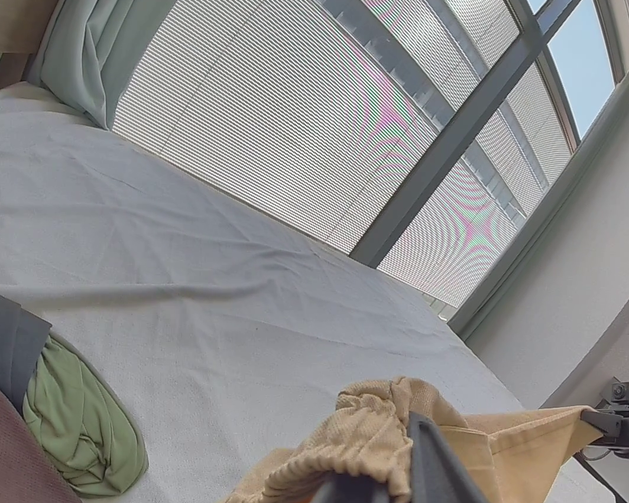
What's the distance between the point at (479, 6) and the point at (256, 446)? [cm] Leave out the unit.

189.0

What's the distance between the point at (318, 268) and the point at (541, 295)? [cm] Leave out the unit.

169.3

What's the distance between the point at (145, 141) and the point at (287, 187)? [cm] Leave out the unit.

58.2

